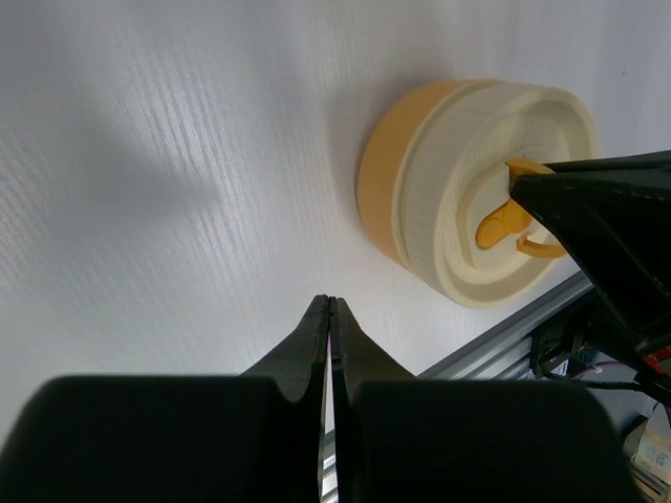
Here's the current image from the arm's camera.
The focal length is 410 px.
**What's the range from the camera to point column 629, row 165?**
15.6 cm

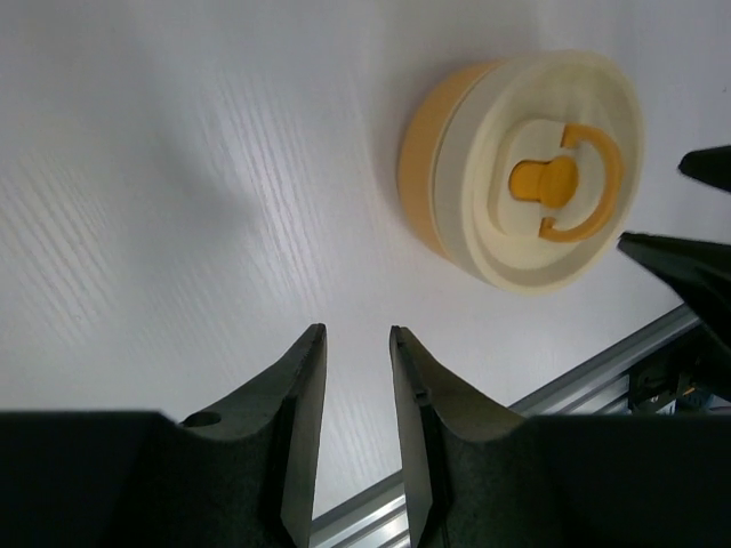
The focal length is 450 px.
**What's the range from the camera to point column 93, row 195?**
19.0 cm

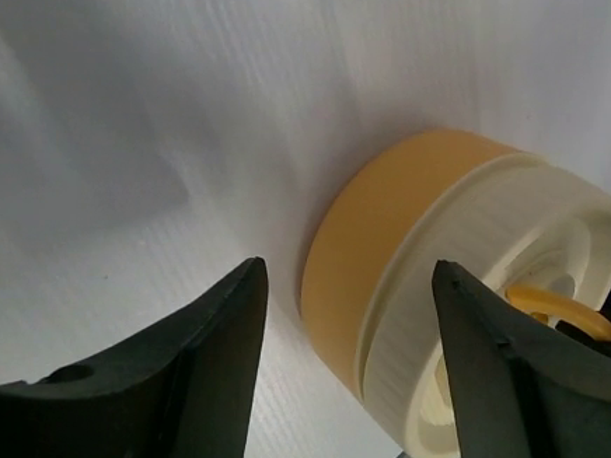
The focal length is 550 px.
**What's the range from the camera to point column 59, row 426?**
5.0 cm

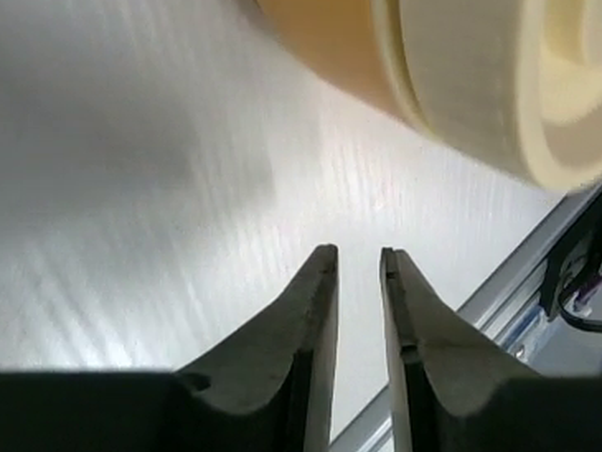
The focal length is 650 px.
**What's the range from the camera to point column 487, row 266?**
31.1 cm

